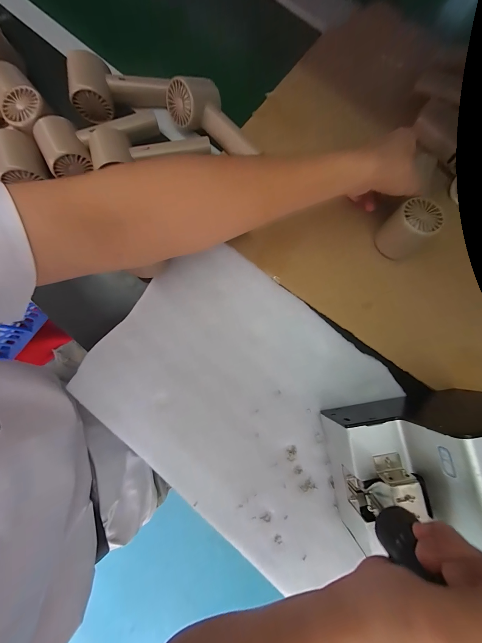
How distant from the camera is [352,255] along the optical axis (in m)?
0.349

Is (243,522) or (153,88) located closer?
(243,522)

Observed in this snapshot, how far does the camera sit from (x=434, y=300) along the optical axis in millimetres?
342

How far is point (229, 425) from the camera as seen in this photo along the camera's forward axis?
311mm

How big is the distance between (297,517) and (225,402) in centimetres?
15.8

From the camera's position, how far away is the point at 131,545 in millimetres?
401

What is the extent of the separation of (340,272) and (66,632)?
1.734 feet

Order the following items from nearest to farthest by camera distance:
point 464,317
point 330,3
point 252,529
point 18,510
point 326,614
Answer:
point 326,614
point 18,510
point 252,529
point 464,317
point 330,3

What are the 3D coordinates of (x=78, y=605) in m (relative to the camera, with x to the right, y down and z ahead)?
(-0.186, 0.326, 0.283)

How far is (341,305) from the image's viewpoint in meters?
0.337

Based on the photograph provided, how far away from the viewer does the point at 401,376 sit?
0.324 meters

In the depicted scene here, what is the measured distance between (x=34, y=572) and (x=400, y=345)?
0.439 metres

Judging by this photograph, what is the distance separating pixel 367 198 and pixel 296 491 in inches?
15.64

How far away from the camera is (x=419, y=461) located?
0.238m

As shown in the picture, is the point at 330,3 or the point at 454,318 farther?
the point at 330,3

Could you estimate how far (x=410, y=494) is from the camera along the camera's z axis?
8.24 inches

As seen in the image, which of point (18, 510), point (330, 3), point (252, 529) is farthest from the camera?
point (330, 3)

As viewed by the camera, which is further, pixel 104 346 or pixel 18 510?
pixel 104 346

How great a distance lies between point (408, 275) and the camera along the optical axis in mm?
346

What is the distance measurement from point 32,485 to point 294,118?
24.17 inches

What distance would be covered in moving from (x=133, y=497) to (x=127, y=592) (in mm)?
110

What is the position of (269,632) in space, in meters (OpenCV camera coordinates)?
(0.022, 0.241, 0.191)

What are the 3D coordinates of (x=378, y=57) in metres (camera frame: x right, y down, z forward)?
(0.226, -0.431, 0.404)
